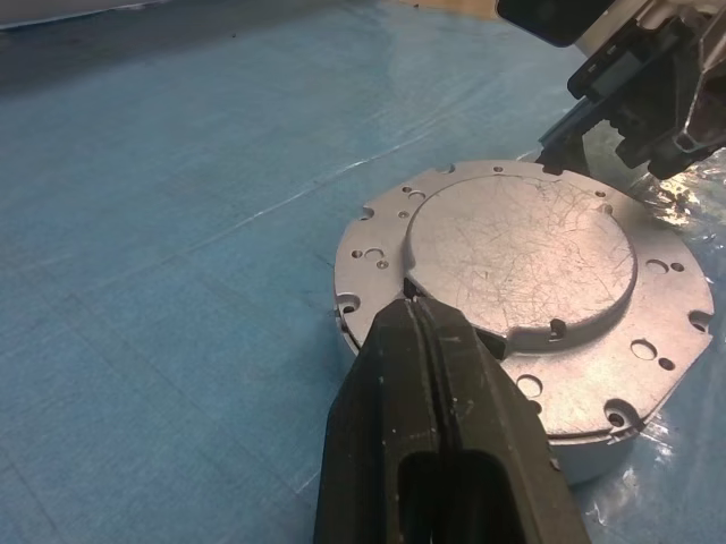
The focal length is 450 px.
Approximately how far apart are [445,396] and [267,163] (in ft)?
0.658

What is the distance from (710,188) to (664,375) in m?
0.181

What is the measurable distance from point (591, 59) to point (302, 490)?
0.192m

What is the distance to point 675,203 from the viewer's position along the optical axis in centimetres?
21.4

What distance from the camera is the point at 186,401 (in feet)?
0.430

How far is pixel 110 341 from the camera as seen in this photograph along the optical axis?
0.483 feet

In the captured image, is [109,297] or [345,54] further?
[345,54]

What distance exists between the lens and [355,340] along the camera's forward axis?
0.109 metres

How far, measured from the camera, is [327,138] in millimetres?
260

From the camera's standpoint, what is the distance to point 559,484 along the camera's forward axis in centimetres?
5.5

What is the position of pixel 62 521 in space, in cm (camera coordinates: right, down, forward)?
(-7.4, 6.0, 10.6)

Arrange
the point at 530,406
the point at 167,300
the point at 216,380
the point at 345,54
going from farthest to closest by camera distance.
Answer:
1. the point at 345,54
2. the point at 167,300
3. the point at 216,380
4. the point at 530,406

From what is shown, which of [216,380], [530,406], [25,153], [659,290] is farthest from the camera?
[25,153]

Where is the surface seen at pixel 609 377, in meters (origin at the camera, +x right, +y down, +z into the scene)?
(0.055, 0.023, 0.099)

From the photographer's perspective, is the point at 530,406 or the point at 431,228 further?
the point at 431,228

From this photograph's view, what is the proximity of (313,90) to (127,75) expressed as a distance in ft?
0.497

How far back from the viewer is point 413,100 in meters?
0.308

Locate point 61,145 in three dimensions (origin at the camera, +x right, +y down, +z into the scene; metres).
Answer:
(-0.176, -0.076, 0.251)

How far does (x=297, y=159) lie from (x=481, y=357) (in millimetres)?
194

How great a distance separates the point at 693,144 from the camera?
16.5 centimetres

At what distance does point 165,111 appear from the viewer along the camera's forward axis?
287 millimetres

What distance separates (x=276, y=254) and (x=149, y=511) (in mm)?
102

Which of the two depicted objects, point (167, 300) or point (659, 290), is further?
point (167, 300)
